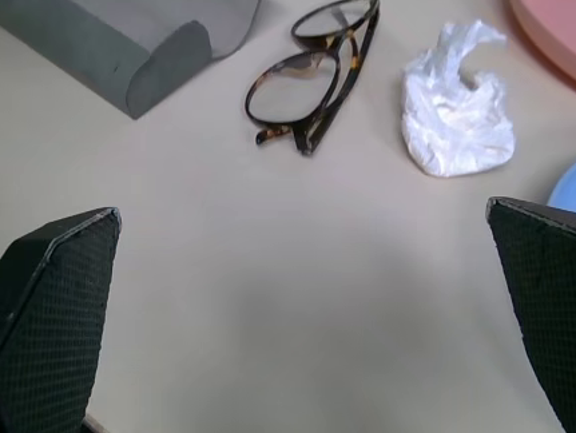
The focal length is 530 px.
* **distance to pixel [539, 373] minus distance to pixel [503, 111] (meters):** -0.171
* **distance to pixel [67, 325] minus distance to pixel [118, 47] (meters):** -0.163
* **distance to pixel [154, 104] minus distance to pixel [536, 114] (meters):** -0.039
